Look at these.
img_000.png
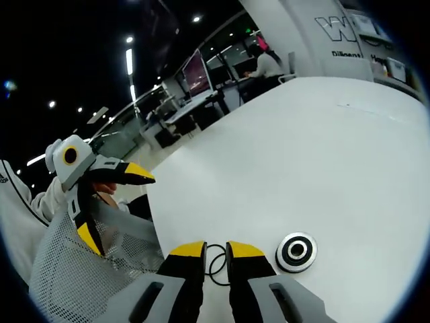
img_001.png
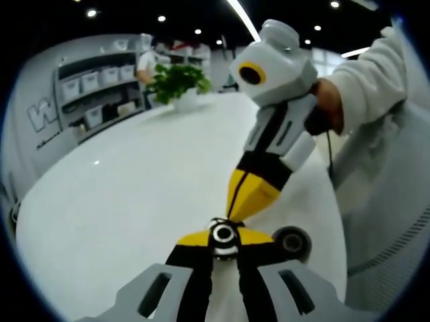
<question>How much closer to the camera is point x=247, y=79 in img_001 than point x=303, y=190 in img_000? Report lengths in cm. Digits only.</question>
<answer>5.3</answer>
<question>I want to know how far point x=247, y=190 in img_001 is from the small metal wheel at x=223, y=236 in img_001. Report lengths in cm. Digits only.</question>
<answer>5.1</answer>
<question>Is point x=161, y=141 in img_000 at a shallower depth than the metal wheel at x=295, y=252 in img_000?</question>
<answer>No.</answer>
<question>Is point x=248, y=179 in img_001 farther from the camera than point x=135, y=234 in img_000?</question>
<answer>No.</answer>
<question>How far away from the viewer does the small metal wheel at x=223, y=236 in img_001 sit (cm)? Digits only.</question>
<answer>12.0</answer>
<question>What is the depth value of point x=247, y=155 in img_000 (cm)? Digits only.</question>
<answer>29.5</answer>
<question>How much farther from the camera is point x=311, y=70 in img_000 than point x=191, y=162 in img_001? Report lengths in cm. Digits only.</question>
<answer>101.6</answer>
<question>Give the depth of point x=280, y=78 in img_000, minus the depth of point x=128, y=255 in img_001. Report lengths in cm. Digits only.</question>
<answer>139.2</answer>
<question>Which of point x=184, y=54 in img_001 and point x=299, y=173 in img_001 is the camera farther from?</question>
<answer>point x=184, y=54 in img_001</answer>
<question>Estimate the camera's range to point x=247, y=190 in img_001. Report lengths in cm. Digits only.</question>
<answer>11.1</answer>
